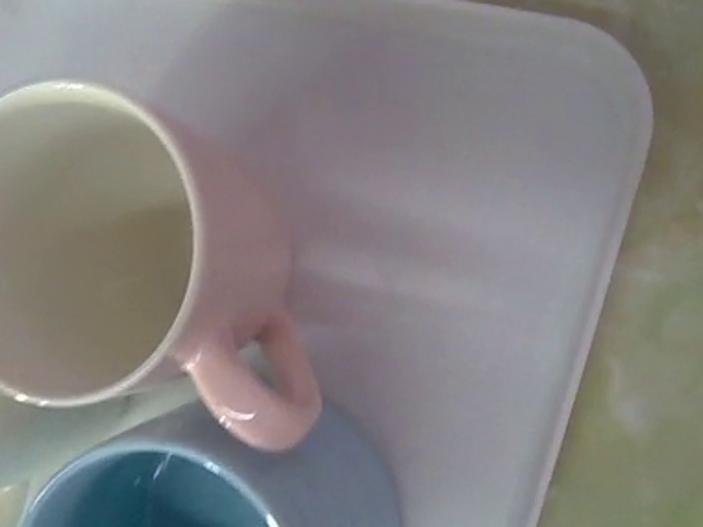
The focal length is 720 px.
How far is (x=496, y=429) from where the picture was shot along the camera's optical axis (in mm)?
244

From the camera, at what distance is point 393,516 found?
0.243 m

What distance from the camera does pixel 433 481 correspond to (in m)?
0.249

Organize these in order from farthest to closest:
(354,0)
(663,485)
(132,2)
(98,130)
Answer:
(132,2), (354,0), (663,485), (98,130)

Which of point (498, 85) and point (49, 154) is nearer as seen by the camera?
point (49, 154)

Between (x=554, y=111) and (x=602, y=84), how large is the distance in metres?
0.017

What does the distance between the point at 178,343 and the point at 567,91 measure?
0.155m

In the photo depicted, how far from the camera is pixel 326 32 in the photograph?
269 millimetres

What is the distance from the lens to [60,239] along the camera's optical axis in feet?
0.728

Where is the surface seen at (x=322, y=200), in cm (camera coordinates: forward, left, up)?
(26.6, 1.1, 2.2)

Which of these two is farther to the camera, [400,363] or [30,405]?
[400,363]

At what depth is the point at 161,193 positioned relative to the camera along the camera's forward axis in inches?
10.20

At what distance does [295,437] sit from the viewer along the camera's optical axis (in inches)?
7.19

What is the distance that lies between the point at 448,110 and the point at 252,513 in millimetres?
161

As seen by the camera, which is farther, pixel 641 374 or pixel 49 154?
pixel 641 374

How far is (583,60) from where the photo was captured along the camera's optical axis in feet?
0.796

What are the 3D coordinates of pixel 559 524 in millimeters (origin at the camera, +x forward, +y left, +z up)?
(240, -71, -89)

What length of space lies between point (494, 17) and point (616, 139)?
57 millimetres

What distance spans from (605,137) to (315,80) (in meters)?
0.103

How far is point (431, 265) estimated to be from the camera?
254 mm

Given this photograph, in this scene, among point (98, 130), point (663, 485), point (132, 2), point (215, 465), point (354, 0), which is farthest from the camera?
point (132, 2)

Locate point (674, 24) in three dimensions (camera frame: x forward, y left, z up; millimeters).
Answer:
(242, -105, 77)

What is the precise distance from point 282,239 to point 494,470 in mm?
109
